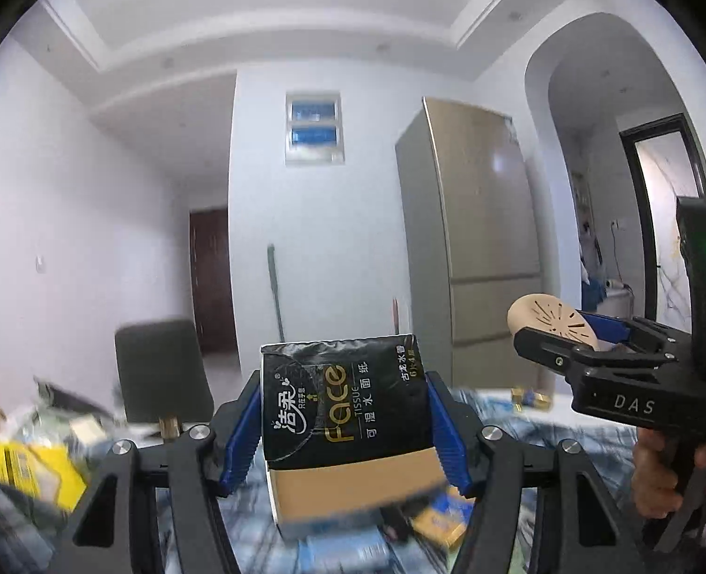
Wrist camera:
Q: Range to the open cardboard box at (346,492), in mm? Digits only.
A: 293
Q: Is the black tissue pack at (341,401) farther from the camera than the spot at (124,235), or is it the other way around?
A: spot at (124,235)
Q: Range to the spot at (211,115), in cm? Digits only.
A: 186.9
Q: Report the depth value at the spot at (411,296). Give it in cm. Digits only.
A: 155.5
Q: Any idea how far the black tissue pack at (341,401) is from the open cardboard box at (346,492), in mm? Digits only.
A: 292
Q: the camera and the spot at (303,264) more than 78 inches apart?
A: No.
